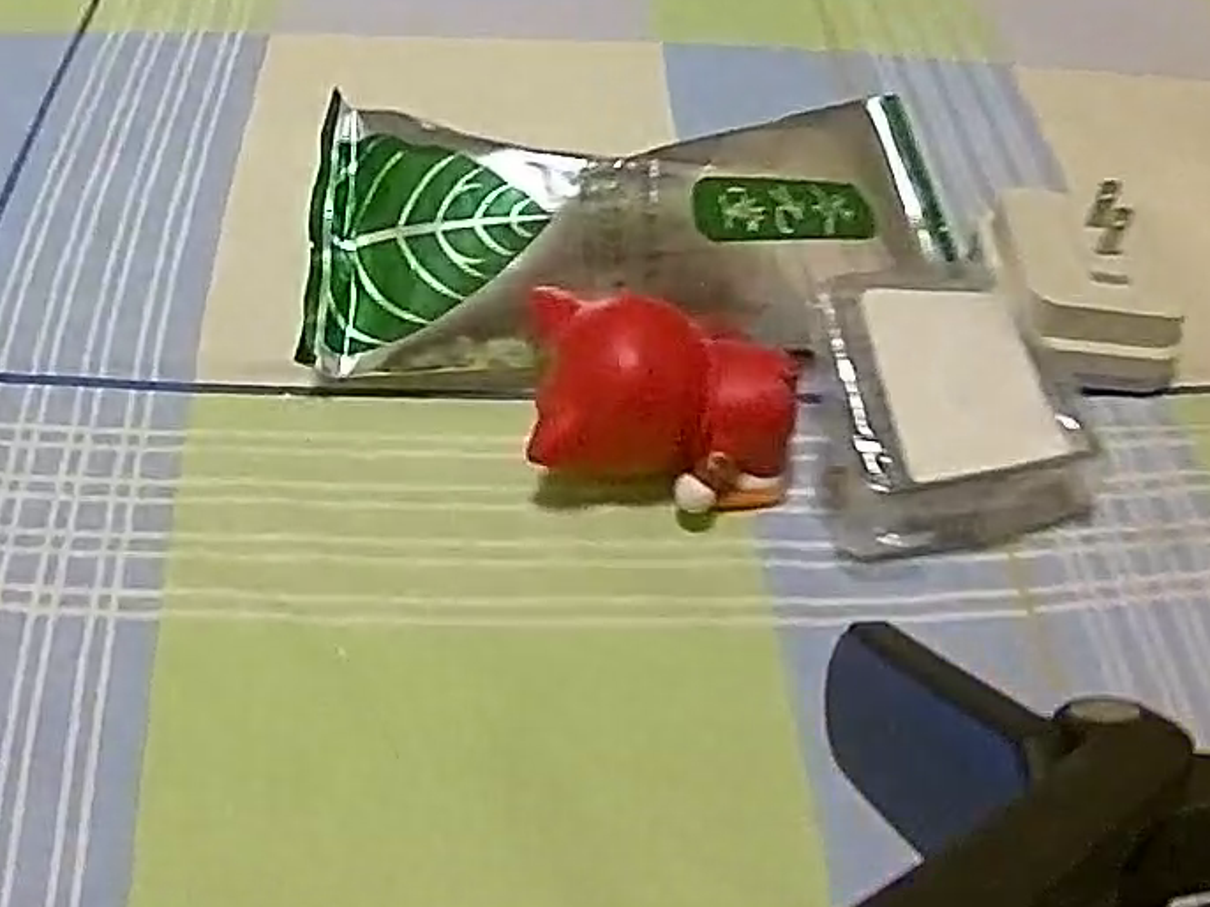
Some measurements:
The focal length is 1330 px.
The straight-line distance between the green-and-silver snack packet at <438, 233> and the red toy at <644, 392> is 0.074 metres.
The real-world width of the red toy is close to 0.043 metres.
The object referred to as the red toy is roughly 0.063 metres long.
